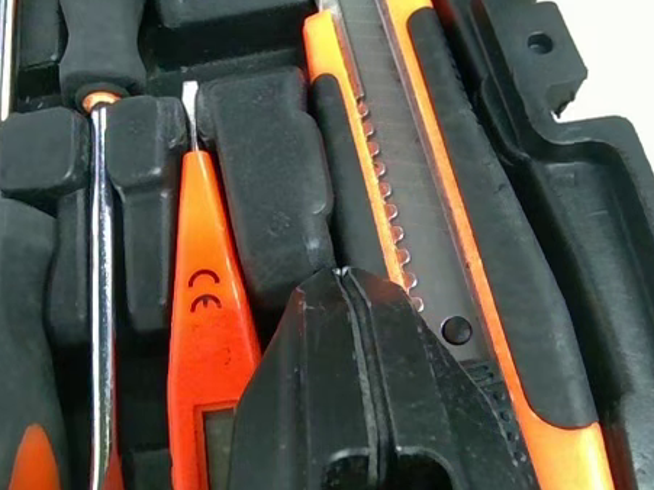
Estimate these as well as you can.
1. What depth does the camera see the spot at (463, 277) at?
Depth: 10.5 centimetres.
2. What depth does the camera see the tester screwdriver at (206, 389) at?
Depth: 9.5 centimetres.
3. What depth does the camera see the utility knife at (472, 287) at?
Depth: 10.3 centimetres.
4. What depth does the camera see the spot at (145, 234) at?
Depth: 10.6 centimetres.
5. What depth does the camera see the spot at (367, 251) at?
Depth: 10.5 centimetres.
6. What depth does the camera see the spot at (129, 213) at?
Depth: 10.7 centimetres.
